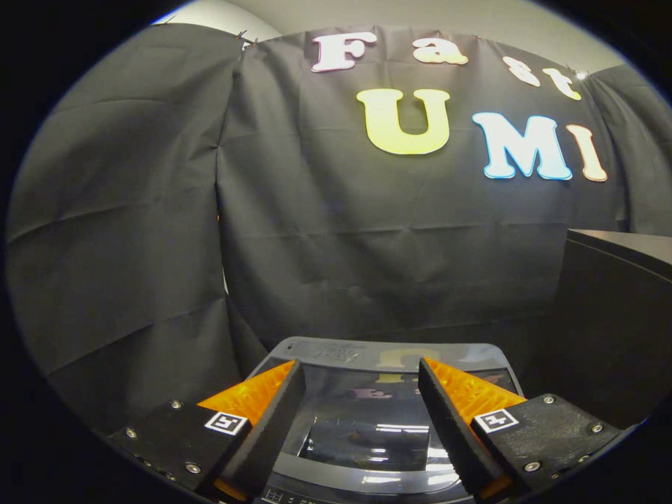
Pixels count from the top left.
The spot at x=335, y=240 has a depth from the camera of 30.1 in.
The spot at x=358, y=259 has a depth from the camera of 30.4 in.
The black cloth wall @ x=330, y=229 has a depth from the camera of 30.0 in.
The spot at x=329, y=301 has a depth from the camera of 31.0 in.
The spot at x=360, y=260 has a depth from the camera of 30.4 in.
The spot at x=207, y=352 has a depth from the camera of 23.8 in.
